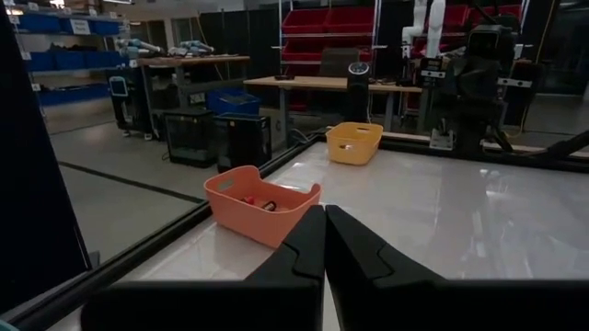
How far is the yellow bin near column 354, row 146 from where the picture was taken (mm)?
625

How far is the spot at column 455, row 165 from where the picture was taken (mm)?
641

How far is the orange bin near column 258, row 221 from where the picture was taken (mm)?
358

